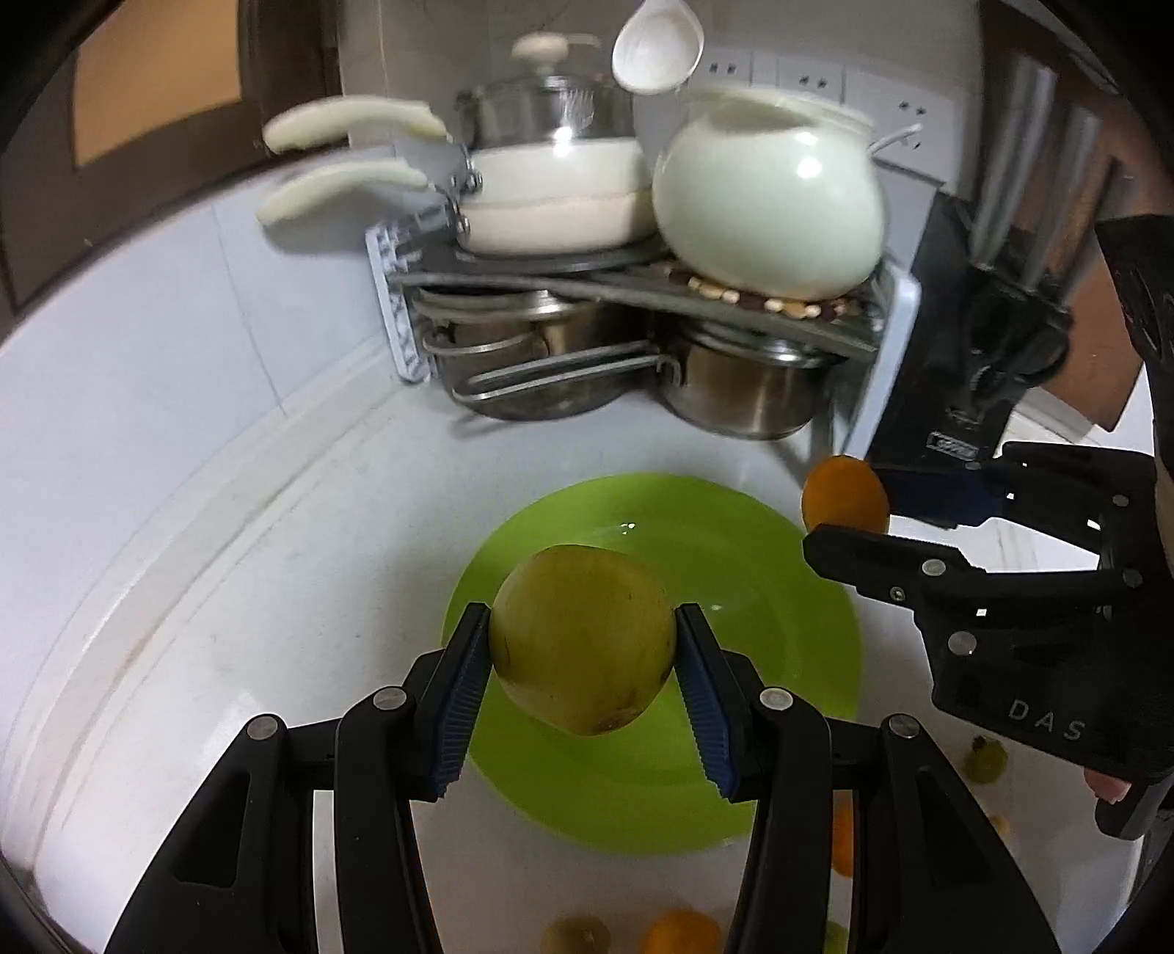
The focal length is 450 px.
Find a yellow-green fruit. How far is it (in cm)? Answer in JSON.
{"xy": [580, 624], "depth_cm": 9.5}
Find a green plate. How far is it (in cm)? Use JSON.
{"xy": [633, 789], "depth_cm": 16.7}
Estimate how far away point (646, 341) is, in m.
0.330
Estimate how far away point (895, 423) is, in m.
0.261
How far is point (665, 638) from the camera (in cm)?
10.1
